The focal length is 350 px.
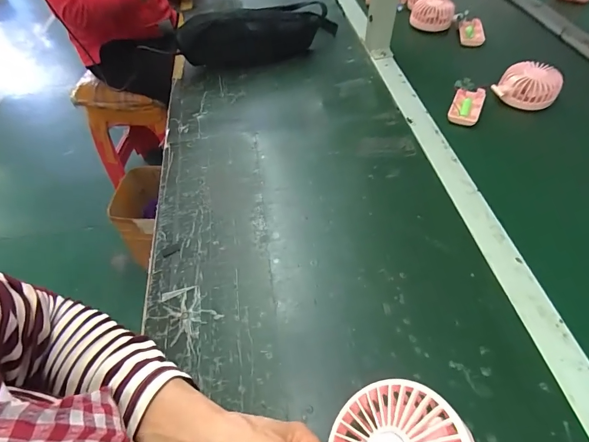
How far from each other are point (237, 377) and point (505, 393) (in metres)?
0.254

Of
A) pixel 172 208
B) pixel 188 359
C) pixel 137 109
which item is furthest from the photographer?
pixel 137 109

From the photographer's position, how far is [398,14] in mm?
831

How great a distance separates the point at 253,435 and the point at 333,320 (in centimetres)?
17.0

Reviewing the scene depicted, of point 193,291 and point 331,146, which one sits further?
point 331,146

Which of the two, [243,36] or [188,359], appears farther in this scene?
[243,36]

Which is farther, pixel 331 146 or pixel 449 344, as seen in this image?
pixel 331 146

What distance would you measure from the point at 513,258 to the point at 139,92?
980 mm

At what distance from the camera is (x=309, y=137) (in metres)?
0.557

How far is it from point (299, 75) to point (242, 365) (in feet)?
1.799

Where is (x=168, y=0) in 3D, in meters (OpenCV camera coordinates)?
(-0.350, -0.610, 0.928)

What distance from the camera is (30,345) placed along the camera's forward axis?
10.90 inches

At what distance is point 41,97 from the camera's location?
68.82 inches

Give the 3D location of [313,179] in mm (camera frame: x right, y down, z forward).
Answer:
(28, -61, 503)

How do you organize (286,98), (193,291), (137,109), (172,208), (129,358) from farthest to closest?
1. (137,109)
2. (286,98)
3. (172,208)
4. (193,291)
5. (129,358)

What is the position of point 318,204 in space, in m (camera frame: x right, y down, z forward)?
(0.033, -0.023, 0.481)

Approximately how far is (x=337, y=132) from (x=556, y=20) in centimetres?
58.0

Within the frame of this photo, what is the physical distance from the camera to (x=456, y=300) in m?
0.391

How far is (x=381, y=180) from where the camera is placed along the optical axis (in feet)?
1.642

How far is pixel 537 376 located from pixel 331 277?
0.217 metres

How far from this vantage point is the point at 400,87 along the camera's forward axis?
639 millimetres

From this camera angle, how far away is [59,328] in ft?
0.997

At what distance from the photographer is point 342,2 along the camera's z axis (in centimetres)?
87.8
